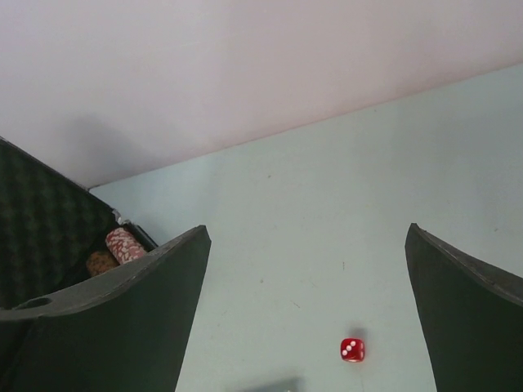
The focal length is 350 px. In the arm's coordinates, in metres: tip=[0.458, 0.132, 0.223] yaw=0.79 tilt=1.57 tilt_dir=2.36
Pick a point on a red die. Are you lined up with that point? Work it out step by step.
Red die: pixel (353, 345)
Spot straight below the gripper: (427, 355)
Offset right in the picture ≈ -0.059 m
Offset up in the picture ≈ 0.013 m
Picture right, in the arm's axes = (cos(yaw), sin(yaw)) = (cos(0.79), sin(0.79)) = (0.704, 0.710)
Picture up, in the arm's axes = (-sin(yaw), cos(yaw)) = (-0.710, 0.704)
Move = offset right × picture right + offset up × picture up = -0.059 × (0.704, 0.710) + 0.013 × (-0.710, 0.704) = (-0.051, -0.033) m
Goal = tip + move = (0.458, 0.132) + (-0.051, -0.033) = (0.407, 0.099) m
Distance to move = √((-0.051)² + (-0.033)²) = 0.061 m
Lined up (within 0.02 m)? 0.061 ≥ 0.02, so no
